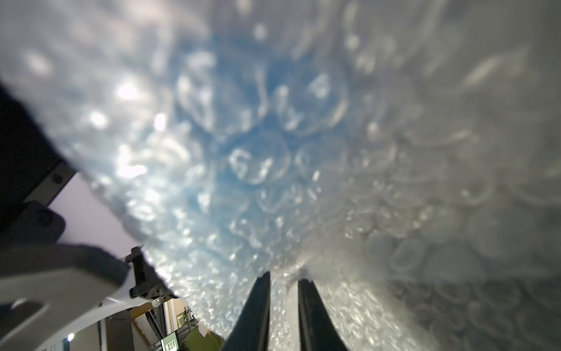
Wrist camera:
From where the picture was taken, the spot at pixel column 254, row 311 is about 0.068 metres away.
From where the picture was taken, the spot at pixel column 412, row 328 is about 0.083 metres away.
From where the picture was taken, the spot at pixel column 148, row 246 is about 0.099 metres away.
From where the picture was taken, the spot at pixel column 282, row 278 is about 0.098 metres away.
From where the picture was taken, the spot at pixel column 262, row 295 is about 0.076 metres away.
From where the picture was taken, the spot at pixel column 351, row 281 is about 0.095 metres away.
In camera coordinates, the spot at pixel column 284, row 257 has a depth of 0.093 metres.
